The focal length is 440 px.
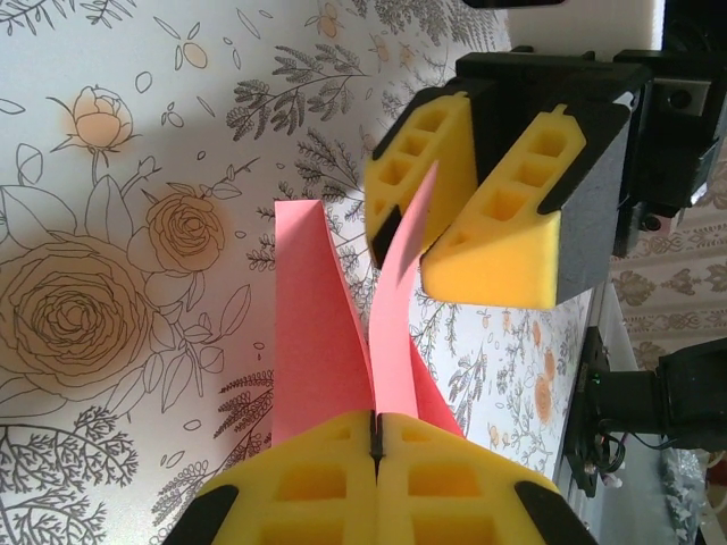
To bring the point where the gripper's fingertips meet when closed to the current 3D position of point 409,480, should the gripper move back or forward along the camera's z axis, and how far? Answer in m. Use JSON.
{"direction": "back", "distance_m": 0.029}

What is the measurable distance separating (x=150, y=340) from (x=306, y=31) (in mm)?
159

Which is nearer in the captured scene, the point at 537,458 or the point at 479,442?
the point at 479,442

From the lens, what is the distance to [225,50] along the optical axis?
0.168 m

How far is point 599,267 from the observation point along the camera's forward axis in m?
0.143

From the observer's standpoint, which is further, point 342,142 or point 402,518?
point 342,142

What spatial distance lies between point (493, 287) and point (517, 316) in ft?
0.829

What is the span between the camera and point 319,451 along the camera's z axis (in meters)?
0.073

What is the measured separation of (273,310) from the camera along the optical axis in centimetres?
16.6

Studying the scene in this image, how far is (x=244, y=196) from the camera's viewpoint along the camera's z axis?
164mm

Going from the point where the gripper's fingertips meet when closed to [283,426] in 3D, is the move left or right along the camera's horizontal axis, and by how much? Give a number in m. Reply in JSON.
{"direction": "left", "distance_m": 0.027}

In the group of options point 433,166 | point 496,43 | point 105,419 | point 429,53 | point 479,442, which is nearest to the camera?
point 105,419

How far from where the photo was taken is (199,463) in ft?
0.441

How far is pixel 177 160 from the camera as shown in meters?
0.145

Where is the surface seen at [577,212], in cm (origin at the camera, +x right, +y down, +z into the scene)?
(5.6, -1.6, 11.8)

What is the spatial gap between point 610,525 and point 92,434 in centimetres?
55.4

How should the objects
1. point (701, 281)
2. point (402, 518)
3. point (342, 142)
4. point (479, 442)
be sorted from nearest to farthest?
point (402, 518), point (342, 142), point (479, 442), point (701, 281)

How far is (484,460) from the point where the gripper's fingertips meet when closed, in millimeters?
30

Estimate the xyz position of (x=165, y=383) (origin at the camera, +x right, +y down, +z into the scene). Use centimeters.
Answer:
(-6.0, 3.3, 13.0)

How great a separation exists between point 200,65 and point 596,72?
133 mm

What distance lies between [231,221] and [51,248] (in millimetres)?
57

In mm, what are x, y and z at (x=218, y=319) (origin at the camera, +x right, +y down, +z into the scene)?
(-50, 15, 147)

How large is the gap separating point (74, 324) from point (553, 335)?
41.0cm

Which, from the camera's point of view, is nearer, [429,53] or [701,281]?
[429,53]

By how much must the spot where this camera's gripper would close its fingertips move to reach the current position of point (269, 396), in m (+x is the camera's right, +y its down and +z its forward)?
(-0.037, 0.010, 0.065)

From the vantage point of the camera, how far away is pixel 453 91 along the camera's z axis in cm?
16.0

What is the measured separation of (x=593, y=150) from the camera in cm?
11.7
